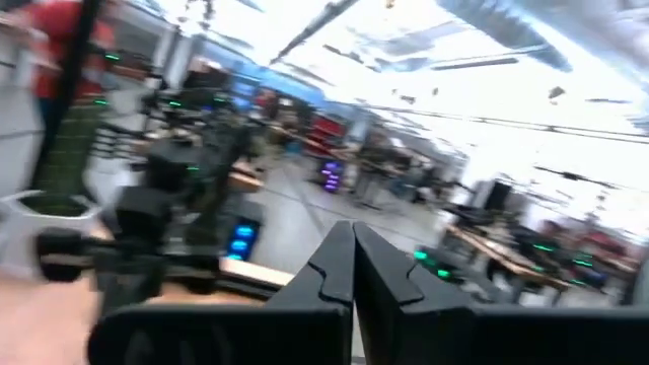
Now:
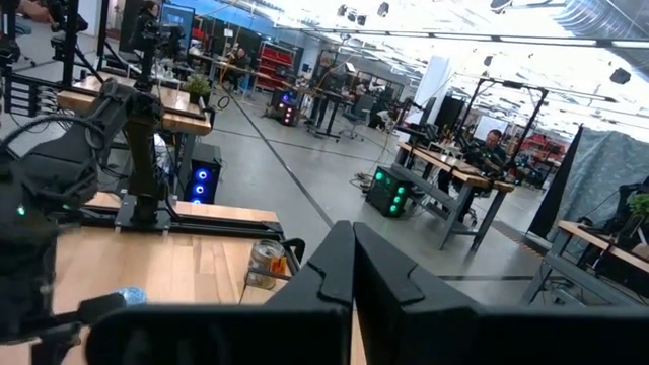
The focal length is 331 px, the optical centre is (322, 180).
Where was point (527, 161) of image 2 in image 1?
[587, 260]
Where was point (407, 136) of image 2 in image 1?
[452, 217]
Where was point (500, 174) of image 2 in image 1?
[556, 271]
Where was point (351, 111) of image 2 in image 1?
[394, 184]
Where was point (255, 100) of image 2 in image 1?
[301, 165]
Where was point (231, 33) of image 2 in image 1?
[287, 102]
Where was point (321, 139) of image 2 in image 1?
[363, 209]
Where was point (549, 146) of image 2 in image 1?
[610, 245]
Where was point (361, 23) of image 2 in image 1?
[411, 104]
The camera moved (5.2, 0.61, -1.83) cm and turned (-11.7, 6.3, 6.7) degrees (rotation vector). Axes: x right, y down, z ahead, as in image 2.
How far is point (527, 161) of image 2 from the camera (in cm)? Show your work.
Same point in image 1: (587, 260)
Lens distortion: small
Corrected for the turn = (587, 260) rotated by (11.7, -6.3, -6.7) degrees = (531, 161)
Shift in x = 531 − 527 = 4 px, too small to triangulate
Estimated depth ≈ 497.4 cm
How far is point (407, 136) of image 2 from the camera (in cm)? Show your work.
Same point in image 1: (452, 217)
Lens distortion: small
Corrected for the turn = (452, 217) rotated by (11.7, -6.3, -6.7) degrees = (411, 136)
Shift in x = 411 − 407 = 4 px, too small to triangulate
Estimated depth ≈ 413.7 cm
